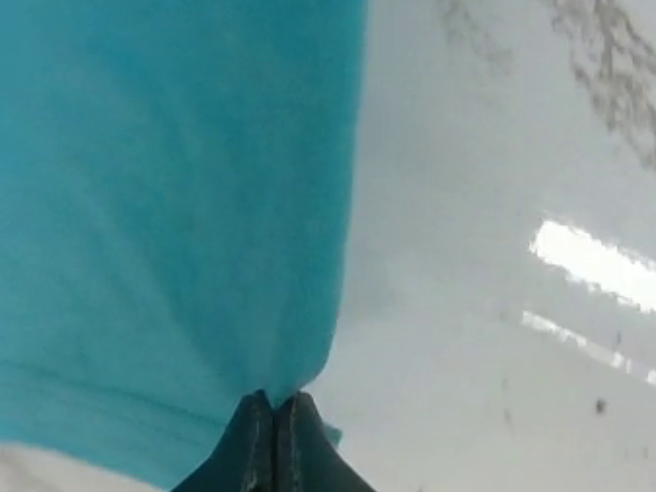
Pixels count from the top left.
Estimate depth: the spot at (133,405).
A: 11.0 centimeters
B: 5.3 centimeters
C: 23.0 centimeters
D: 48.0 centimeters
C
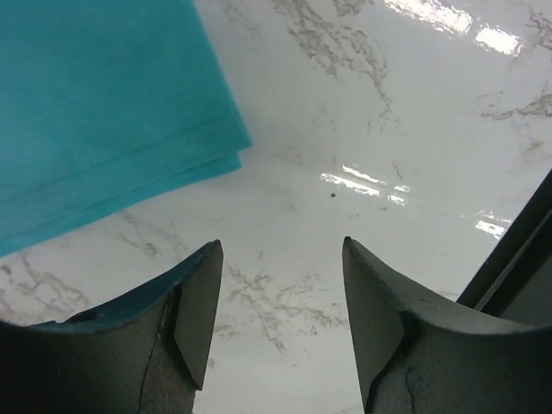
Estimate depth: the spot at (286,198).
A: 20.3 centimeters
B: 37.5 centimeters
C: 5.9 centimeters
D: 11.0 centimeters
A
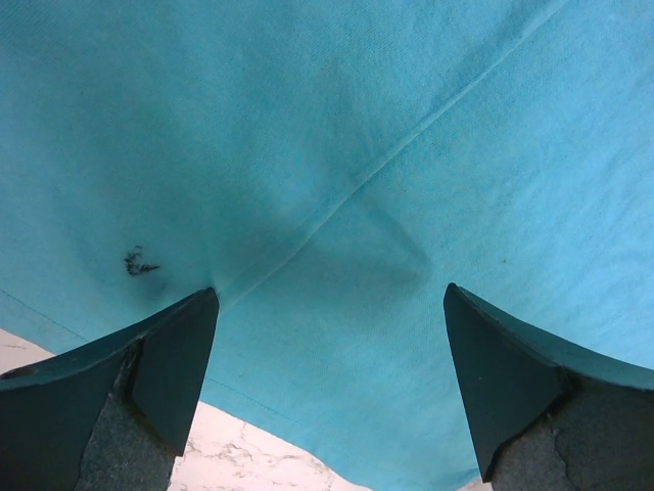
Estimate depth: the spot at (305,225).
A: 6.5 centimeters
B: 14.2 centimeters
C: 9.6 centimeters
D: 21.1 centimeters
B
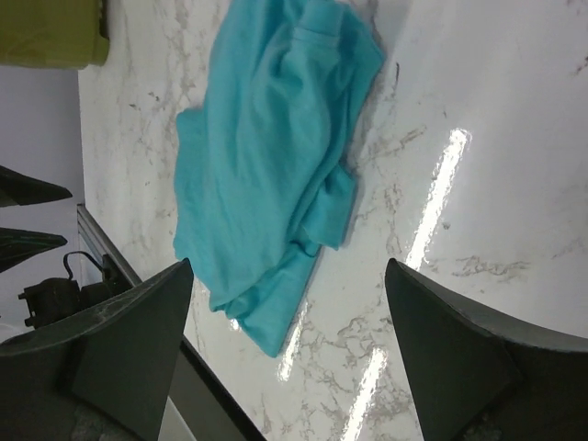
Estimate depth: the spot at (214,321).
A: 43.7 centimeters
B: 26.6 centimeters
A
